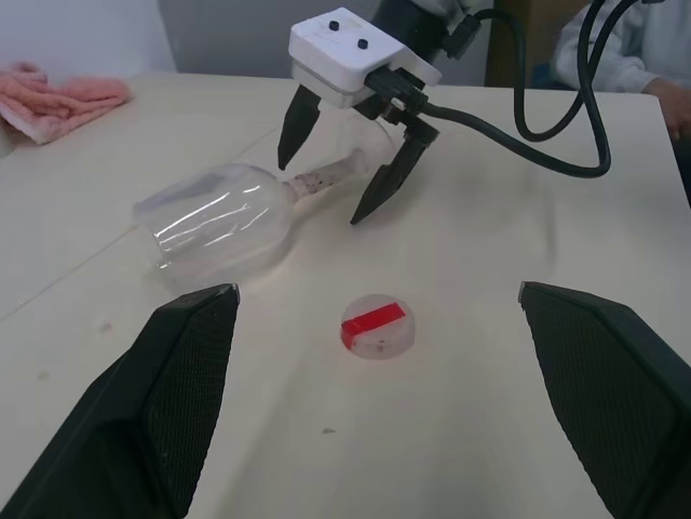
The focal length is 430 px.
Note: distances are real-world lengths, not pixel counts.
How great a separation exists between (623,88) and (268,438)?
0.886 meters

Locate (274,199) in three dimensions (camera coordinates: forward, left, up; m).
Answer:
(0.269, 0.045, 0.039)

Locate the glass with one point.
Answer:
(220, 221)

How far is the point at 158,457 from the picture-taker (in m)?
0.060

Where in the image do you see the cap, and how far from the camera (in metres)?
[378,328], 0.219 metres

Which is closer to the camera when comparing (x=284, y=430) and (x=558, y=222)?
(x=284, y=430)

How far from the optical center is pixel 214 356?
8.4 cm

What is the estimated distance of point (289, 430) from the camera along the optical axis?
0.191 meters

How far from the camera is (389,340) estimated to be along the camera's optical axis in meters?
0.217

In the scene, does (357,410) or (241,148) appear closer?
(357,410)

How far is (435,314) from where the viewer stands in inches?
9.26

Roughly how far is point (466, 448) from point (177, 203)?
0.198 meters

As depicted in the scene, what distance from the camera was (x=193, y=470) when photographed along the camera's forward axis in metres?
0.072

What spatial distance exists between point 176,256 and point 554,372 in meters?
0.217

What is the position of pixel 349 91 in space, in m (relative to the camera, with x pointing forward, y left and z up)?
(0.218, -0.002, 0.088)

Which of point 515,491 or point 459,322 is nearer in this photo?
point 515,491

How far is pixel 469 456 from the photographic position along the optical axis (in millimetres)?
172

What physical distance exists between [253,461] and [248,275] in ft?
0.400

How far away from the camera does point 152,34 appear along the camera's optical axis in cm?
70.3
